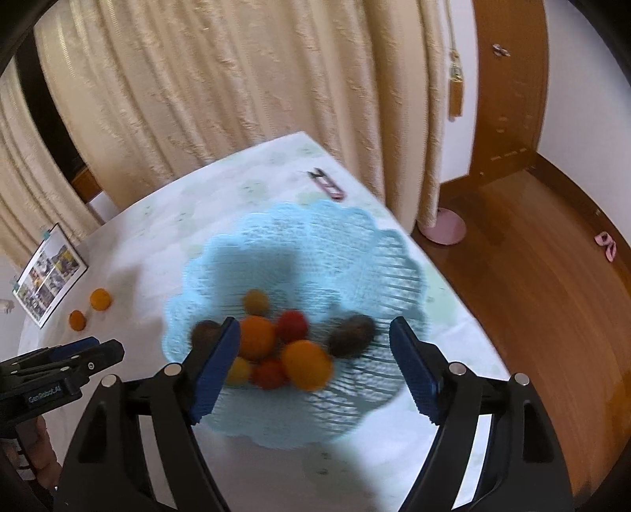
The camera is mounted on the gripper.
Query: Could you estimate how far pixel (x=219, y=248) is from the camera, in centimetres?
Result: 23.3
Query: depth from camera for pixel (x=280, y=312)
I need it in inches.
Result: 8.7
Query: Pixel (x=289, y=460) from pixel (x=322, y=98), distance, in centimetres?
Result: 78.1
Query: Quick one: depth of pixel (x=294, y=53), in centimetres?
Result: 51.2
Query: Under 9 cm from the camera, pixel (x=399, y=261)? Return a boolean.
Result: false
